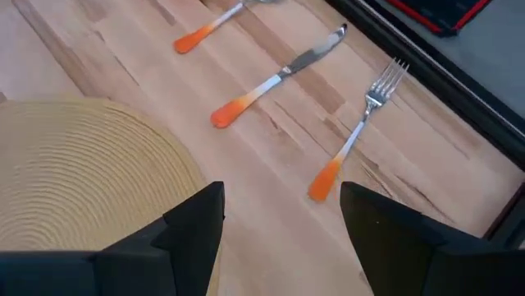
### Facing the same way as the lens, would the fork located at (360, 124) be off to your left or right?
right

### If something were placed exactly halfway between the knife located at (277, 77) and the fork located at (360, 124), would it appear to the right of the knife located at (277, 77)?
yes

